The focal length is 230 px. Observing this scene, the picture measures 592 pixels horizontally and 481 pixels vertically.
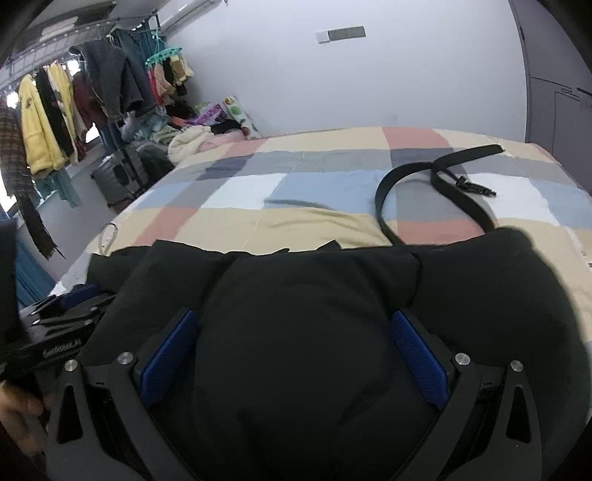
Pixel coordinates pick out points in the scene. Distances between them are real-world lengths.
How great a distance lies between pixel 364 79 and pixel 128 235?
1659mm

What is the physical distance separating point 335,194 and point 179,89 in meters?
2.017

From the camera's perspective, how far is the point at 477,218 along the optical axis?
272mm

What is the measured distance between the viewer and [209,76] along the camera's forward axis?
1.572 m

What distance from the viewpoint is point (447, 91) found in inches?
42.31

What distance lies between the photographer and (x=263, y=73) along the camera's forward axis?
1.465 m

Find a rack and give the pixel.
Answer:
[68,28]

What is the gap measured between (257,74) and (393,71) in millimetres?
1052

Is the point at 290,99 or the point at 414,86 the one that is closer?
the point at 414,86

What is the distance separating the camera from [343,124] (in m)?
1.579

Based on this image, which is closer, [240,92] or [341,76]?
[341,76]

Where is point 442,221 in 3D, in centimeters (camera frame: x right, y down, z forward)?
(22.6, -2.9, 30.0)

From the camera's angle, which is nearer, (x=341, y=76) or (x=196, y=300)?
(x=196, y=300)

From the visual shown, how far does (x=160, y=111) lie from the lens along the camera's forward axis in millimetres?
1476

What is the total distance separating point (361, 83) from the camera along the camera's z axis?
4.284ft

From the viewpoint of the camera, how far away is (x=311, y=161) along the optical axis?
1.920 feet

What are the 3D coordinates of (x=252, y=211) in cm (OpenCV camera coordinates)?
(-8.8, -5.8, 45.1)

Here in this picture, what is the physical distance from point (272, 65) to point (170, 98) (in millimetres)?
986
